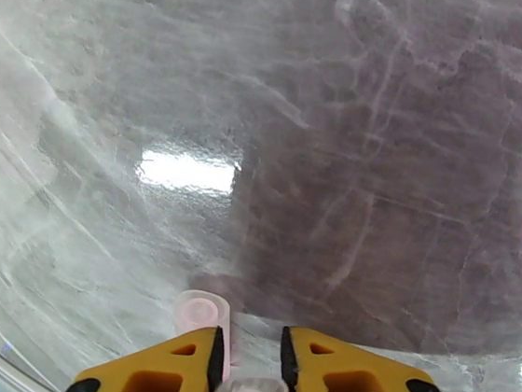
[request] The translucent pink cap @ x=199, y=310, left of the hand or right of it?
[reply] left
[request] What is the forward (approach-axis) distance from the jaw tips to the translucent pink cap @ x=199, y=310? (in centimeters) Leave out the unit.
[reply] 1.1
